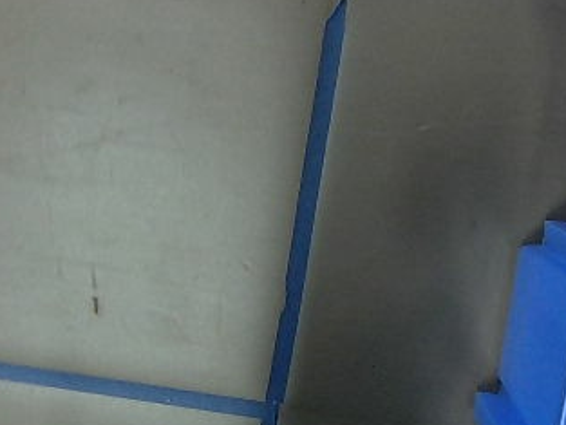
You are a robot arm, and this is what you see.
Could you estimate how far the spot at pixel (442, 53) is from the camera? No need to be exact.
Roughly 41 cm.
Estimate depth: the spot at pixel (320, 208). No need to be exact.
Roughly 43 cm.
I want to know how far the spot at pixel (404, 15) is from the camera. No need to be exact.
Roughly 41 cm.
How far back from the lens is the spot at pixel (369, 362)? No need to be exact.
Roughly 44 cm.
